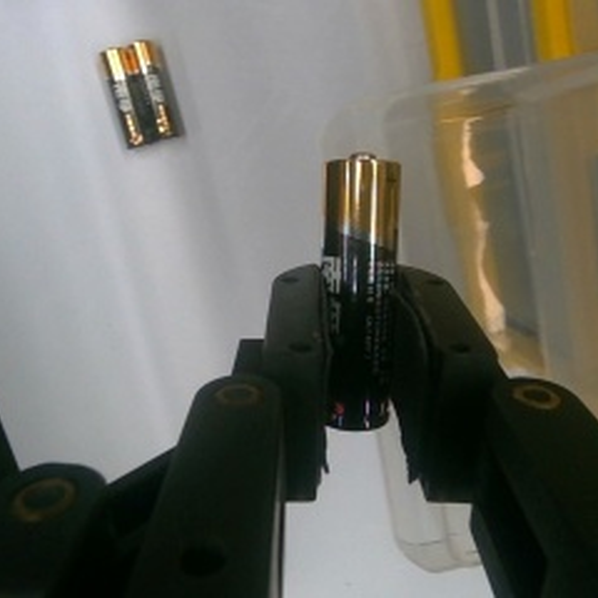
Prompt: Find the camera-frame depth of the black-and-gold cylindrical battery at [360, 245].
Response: Roughly 0.098 metres

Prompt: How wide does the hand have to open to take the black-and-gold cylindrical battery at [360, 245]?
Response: Roughly 0.011 metres

